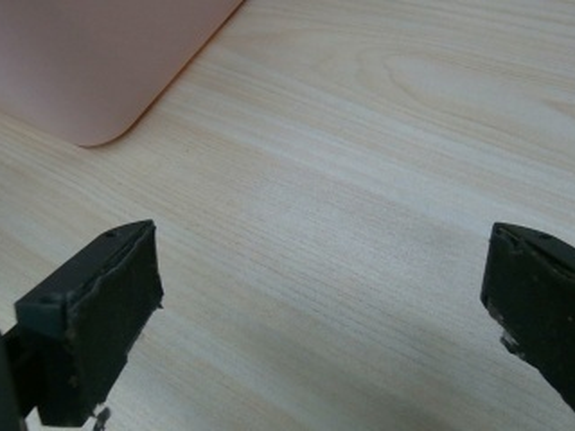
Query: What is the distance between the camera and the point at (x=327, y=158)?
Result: Depth: 15.8 cm.
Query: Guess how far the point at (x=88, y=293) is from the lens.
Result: Estimated at 6.5 cm.
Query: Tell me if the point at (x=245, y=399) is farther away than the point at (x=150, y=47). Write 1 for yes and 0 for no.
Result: 0
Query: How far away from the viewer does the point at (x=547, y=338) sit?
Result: The camera is 7.4 cm from the point at (x=547, y=338).
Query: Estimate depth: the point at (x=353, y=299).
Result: 13.0 cm.
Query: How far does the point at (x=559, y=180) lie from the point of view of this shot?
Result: The camera is 14.0 cm from the point at (x=559, y=180).
